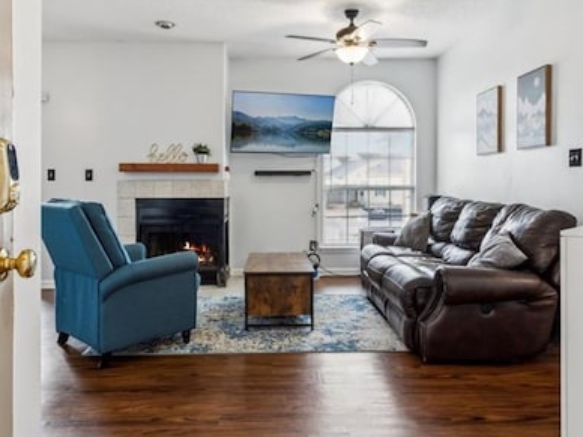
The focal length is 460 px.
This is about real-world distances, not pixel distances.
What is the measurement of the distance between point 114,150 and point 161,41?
137cm

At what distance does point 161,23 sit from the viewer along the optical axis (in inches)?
177

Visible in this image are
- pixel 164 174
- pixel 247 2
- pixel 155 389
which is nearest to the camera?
pixel 155 389

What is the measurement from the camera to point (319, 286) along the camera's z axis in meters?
5.26

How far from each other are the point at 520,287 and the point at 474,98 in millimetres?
2558

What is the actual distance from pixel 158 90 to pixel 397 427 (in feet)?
14.3

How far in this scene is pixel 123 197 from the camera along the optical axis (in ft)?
17.2

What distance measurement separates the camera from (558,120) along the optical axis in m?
3.40

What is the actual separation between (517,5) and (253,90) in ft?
10.1

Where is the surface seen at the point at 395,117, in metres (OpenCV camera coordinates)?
(1.38, -1.35, 6.01)

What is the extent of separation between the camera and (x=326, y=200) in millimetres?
5977

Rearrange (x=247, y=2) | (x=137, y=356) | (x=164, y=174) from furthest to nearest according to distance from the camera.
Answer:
(x=164, y=174)
(x=247, y=2)
(x=137, y=356)

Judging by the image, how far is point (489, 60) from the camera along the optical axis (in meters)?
4.45

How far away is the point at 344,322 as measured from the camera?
12.7 ft

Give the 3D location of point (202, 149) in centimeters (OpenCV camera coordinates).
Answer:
(-102, -80, 514)

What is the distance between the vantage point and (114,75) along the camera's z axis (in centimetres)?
516

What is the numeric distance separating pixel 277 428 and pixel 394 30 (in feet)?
13.4

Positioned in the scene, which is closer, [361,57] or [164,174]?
[361,57]

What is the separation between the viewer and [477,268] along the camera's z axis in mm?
3062

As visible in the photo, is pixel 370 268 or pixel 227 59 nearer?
pixel 370 268

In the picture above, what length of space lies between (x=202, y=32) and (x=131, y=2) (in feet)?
3.11

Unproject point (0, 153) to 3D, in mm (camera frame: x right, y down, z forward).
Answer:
(-518, -116, 797)

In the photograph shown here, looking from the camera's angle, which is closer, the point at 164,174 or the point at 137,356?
the point at 137,356
